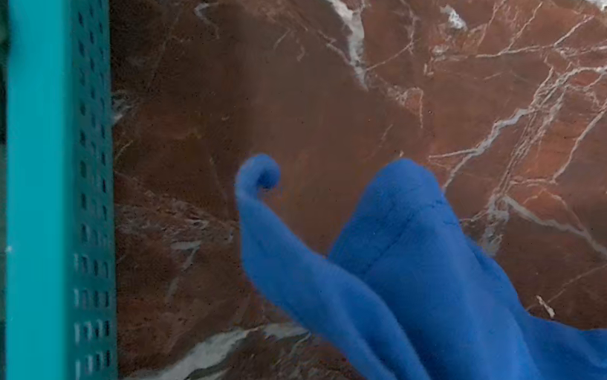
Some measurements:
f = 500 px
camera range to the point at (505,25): 24.1cm.
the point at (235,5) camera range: 26.1cm.
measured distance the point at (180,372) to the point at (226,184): 7.8cm.
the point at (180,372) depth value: 23.7cm.
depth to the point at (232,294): 23.9cm.
